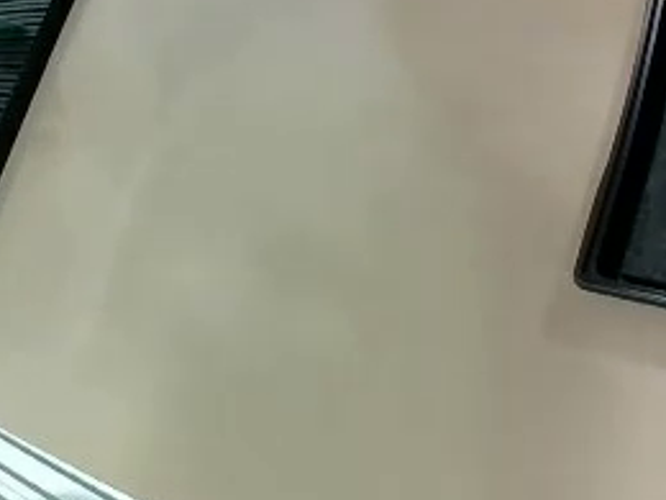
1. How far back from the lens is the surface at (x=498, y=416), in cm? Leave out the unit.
50.7
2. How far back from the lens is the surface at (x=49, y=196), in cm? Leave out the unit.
79.0
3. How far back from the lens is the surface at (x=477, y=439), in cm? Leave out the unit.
50.8
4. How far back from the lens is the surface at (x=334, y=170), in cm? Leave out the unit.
62.7
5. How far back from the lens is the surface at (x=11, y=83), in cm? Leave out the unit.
84.6
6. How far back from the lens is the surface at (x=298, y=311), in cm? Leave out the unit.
60.4
